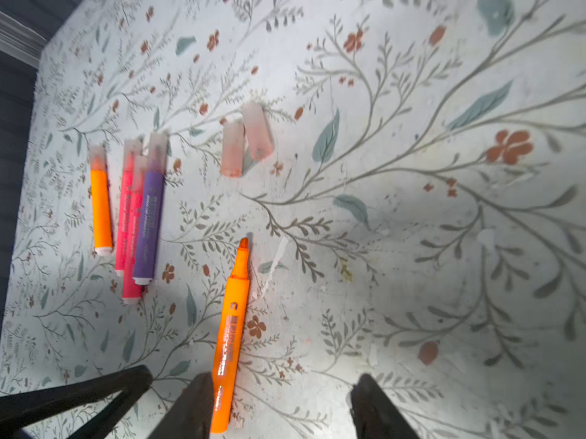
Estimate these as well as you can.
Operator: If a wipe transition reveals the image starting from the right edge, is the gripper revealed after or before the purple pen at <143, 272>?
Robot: Before
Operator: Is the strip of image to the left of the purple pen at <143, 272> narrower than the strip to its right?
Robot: Yes
